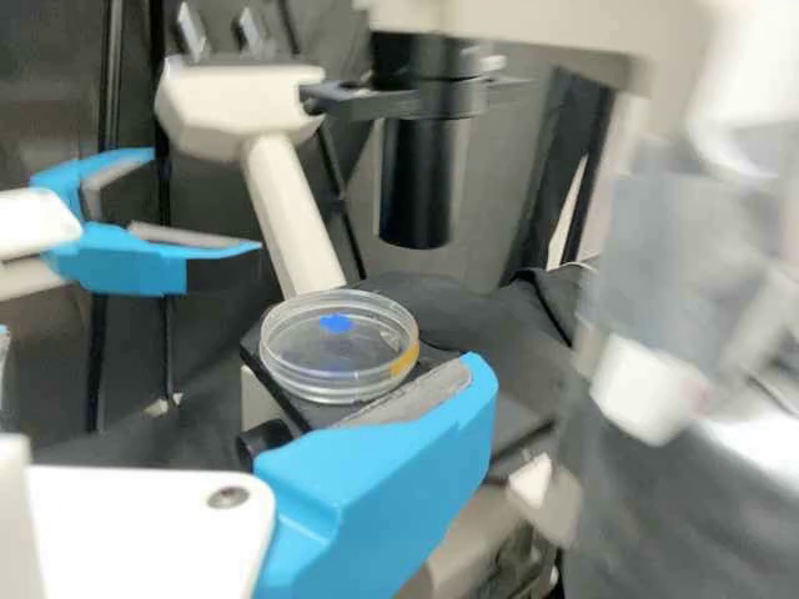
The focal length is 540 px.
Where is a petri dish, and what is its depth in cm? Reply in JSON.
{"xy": [340, 346], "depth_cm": 30.5}
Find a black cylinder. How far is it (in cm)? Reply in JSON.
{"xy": [426, 150], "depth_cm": 26.7}
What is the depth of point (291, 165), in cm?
43.3
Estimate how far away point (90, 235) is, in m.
0.33
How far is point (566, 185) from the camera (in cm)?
104.1
